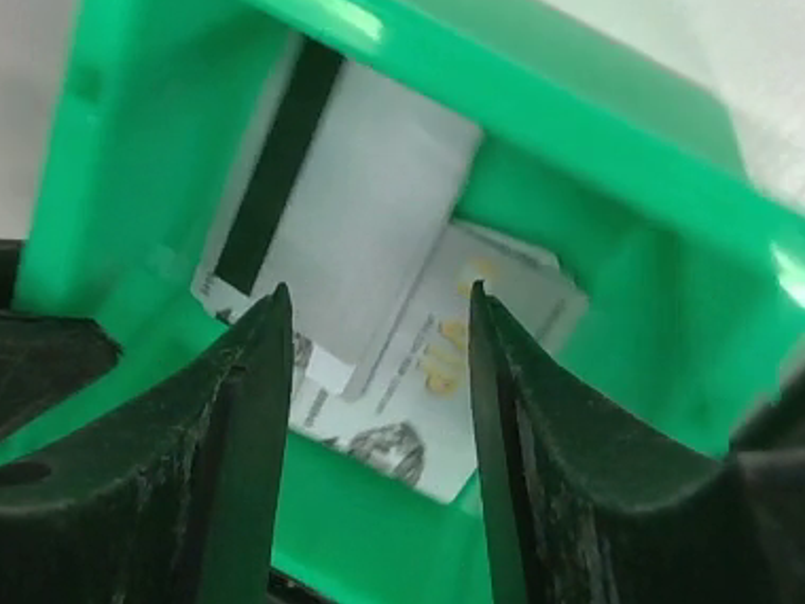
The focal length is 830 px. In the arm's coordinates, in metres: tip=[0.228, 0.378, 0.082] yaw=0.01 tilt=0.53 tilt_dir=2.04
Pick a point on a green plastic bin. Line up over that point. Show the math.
Green plastic bin: pixel (606, 164)
Spot straight below the gripper: (445, 192)
Offset right in the image ≈ 0.037 m
Offset up in the image ≈ 0.035 m
Image right, in the arm's axes = (cos(yaw), sin(yaw)) = (cos(0.01), sin(0.01)) = (1.000, 0.010)
Image up, in the arm's axes = (-sin(yaw), cos(yaw)) = (-0.010, 1.000)
Move = offset right × image right + offset up × image up = 0.037 × (1.000, 0.010) + 0.035 × (-0.010, 1.000) = (0.037, 0.035) m
Goal = tip + move = (0.228, 0.378) + (0.037, 0.035) = (0.265, 0.413) m
Length of the move = √(0.037² + 0.035²) = 0.051 m
Lined up to begin with (within 0.02 m)? 0.051 ≥ 0.02, so no
